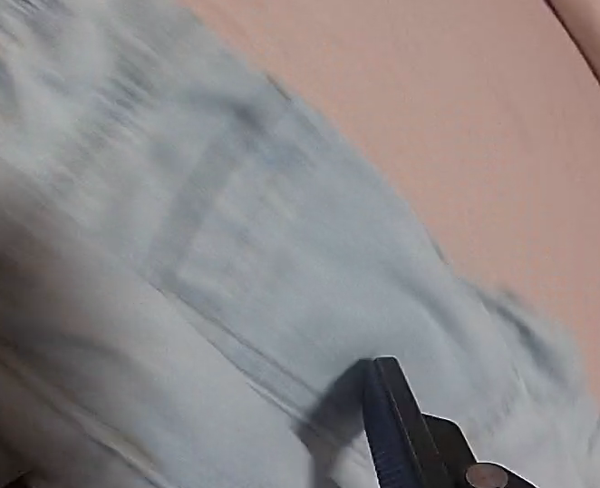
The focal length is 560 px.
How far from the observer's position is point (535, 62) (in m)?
0.458

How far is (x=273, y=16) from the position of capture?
0.230m

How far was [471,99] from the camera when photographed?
336 mm

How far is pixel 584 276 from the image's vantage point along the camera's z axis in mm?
388

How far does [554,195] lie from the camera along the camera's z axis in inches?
15.25

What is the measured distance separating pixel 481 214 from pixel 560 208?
0.132 metres

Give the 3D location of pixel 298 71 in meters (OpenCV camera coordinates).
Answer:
(0.000, -0.073, 0.230)

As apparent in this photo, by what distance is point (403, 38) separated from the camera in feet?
0.988

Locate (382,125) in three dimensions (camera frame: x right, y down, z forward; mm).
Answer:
(40, -56, 260)

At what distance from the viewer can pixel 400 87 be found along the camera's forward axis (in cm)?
28.1

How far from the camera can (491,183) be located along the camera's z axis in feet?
1.047

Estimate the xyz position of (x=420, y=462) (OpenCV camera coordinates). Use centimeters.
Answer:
(2.0, 3.6, 8.5)

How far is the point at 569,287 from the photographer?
36.3cm
